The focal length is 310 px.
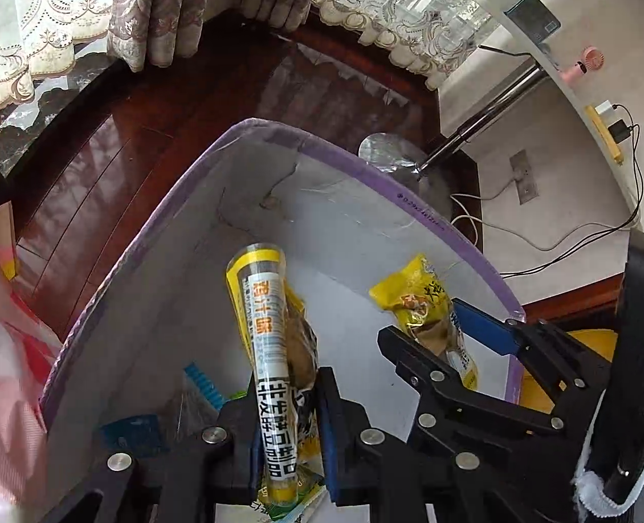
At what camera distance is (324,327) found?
259 mm

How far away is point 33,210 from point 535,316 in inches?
53.79

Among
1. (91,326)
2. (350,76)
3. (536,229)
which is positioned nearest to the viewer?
(91,326)

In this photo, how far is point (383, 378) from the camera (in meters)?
0.268

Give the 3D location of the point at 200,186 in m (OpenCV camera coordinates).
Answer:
(-0.057, -0.037, 0.140)

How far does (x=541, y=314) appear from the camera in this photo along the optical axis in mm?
696

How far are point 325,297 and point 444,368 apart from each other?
6.20 inches

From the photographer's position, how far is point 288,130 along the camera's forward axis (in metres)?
0.164

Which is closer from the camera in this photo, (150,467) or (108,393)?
(150,467)

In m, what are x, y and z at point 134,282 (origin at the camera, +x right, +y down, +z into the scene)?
(-0.078, 0.007, 0.115)

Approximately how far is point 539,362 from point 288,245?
205mm

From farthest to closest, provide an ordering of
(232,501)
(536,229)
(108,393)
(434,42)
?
(434,42) → (536,229) → (108,393) → (232,501)

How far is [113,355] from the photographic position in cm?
13.2

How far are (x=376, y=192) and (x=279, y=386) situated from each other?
148 mm

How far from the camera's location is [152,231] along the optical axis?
4.57 inches

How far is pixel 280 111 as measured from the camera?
3.476 feet

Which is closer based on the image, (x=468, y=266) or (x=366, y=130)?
(x=468, y=266)

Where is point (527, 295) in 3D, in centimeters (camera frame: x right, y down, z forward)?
(60.8, 8.1, 78.0)

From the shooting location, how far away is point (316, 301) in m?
0.265

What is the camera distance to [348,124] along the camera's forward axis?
1205mm

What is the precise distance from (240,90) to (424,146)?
2.749 ft

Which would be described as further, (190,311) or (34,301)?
(34,301)

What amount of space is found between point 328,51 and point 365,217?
4.911 feet
